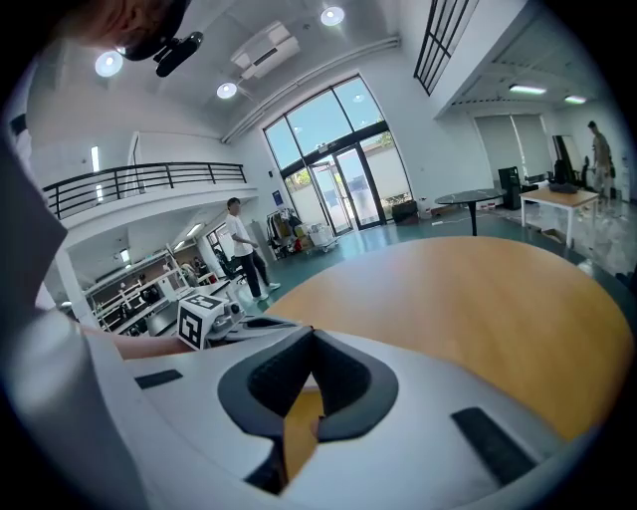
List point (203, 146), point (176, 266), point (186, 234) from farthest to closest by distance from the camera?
point (186, 234), point (203, 146), point (176, 266)

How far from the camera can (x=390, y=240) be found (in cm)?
272.3

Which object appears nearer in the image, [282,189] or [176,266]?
[176,266]

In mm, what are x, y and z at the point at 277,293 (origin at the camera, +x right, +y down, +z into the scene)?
(-685, 682, 2620)

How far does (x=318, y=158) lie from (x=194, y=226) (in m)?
4.474

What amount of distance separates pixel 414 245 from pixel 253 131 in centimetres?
560.4

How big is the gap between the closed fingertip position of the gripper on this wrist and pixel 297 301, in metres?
0.430

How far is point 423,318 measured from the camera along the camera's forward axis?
9.63 inches

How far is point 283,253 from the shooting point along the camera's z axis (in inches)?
186.24

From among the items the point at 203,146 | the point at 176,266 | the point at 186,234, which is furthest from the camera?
the point at 186,234

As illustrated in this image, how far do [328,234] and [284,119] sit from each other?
12.437 feet

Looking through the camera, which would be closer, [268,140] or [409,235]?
[409,235]

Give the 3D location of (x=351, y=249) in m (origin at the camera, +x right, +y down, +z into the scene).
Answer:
(0.773, -0.126, 3.121)

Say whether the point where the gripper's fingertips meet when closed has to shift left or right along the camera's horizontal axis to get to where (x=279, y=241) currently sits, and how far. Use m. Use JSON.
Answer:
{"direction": "left", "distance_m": 1.103}

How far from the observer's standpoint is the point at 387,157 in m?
3.188

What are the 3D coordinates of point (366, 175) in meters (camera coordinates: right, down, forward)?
(1.343, -2.080, 3.545)

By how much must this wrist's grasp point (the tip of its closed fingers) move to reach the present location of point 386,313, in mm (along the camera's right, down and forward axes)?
(166, 75, 198)

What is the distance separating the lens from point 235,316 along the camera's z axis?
222 millimetres

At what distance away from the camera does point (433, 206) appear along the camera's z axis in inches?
119.59

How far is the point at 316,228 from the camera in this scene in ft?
11.658

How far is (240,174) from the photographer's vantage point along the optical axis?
14.174 ft

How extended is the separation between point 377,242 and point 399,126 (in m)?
2.870

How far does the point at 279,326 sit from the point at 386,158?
14.283 feet

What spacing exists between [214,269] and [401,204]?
754.4cm

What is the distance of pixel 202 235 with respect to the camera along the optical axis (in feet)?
19.508

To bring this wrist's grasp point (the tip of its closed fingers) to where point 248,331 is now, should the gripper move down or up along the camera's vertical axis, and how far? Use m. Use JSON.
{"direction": "down", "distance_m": 0.054}
